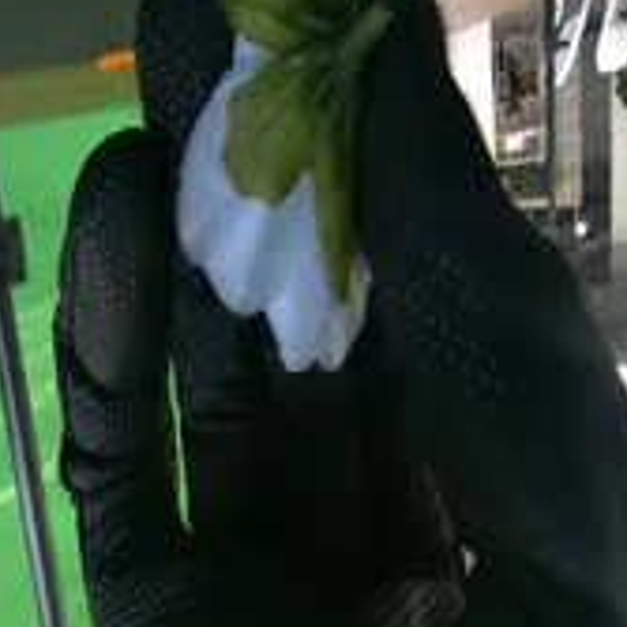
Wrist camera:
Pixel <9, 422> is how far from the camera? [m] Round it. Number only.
0.33

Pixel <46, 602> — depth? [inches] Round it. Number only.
14

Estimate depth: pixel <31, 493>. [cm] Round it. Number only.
35

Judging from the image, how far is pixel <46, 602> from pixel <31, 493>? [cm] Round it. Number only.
6

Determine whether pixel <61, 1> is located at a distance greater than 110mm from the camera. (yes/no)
yes

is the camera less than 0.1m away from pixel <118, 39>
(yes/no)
no

